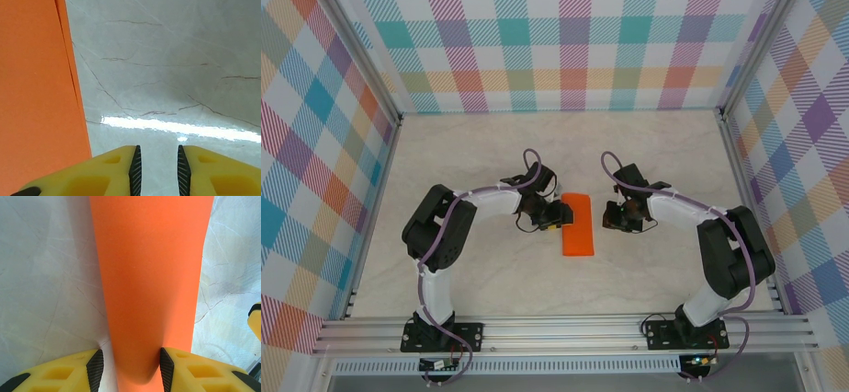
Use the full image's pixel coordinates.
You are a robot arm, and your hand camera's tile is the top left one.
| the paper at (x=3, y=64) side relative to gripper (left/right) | left |
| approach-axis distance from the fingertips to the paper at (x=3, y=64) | 0.053 m |
